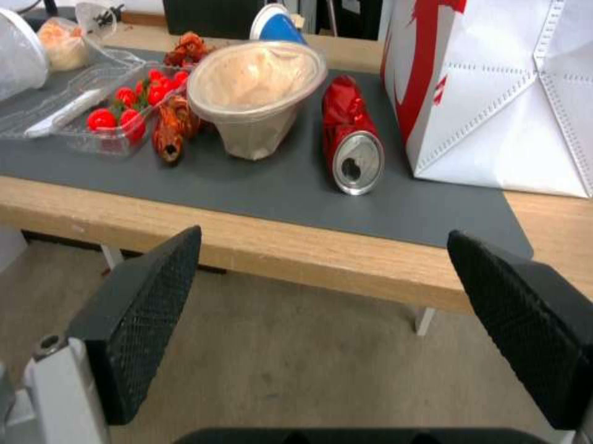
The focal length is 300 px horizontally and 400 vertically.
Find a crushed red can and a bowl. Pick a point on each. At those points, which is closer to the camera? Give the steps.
Crushed red can: pixel (353, 148), depth ≈ 30.9 cm
Bowl: pixel (248, 88), depth ≈ 43.0 cm
Comparison: 30.9 < 43.0
Closer to the camera: crushed red can
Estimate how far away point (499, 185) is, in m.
0.342
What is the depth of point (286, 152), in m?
0.384
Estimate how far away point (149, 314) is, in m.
0.083
